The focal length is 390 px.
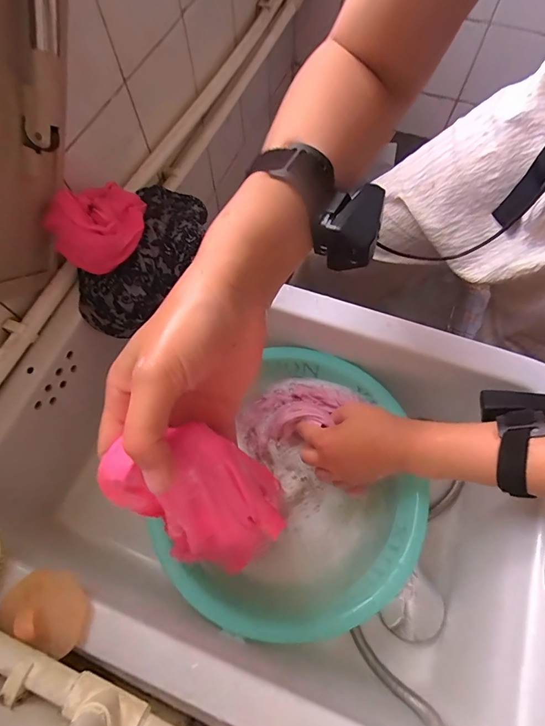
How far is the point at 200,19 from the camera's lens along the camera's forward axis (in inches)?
21.56

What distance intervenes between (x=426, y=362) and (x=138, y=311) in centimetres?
34.0

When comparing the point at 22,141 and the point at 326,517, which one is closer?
the point at 22,141

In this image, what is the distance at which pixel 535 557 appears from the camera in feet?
1.136

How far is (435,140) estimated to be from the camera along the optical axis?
52.3 cm

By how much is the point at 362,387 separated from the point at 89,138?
0.439m

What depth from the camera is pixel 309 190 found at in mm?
257

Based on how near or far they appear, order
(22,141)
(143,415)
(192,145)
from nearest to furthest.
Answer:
(143,415) → (22,141) → (192,145)

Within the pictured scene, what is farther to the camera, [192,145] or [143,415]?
[192,145]

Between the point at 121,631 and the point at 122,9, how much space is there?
2.059 feet

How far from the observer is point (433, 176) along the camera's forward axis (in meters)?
0.523

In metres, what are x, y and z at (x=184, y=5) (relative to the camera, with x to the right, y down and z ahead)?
(-0.115, -0.471, 0.508)

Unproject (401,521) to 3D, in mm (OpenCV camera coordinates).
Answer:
(145, 179, 434)

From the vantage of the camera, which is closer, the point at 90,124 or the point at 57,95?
the point at 57,95

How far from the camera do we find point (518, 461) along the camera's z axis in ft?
1.031

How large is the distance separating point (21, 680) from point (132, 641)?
80 mm

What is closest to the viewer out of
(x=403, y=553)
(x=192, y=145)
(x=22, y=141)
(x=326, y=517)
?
(x=22, y=141)

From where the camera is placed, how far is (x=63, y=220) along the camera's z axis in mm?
379

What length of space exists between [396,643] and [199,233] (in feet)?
1.870

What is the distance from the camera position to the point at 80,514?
524mm

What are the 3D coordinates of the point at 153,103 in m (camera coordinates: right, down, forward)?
(-0.162, -0.353, 0.525)

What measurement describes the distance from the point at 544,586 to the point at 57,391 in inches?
20.84

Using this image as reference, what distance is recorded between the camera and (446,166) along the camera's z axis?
0.509 m
